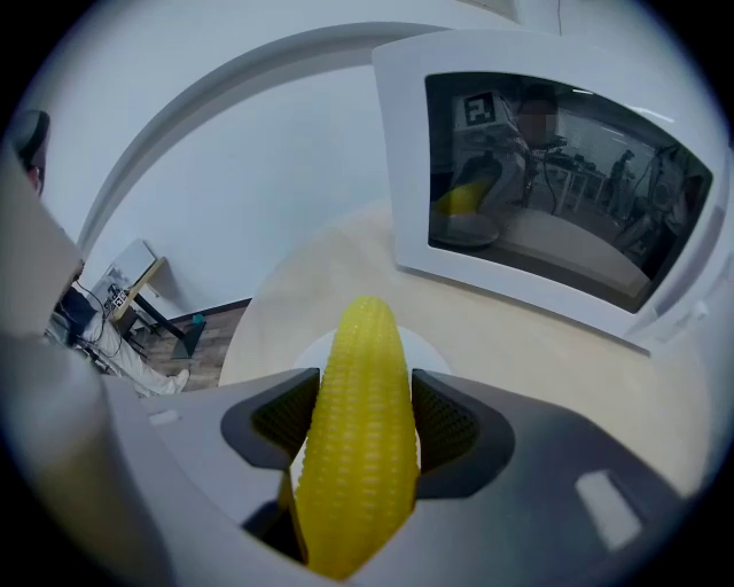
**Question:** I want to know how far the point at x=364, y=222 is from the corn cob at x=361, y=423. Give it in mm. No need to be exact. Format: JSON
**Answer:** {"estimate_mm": 412}

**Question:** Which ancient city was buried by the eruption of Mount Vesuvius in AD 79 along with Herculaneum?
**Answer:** Pompeii

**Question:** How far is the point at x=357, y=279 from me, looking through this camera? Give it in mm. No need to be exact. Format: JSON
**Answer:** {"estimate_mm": 262}

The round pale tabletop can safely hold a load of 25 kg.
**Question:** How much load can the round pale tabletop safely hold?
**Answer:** It can safely hold 25 kg.

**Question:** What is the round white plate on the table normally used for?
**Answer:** Holding or serving food

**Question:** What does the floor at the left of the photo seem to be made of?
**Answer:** Wood or wood-look planks

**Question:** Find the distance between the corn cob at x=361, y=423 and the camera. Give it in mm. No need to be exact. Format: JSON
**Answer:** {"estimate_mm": 62}

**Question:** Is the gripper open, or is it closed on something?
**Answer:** The gripper is closed on a yellow corn cob.

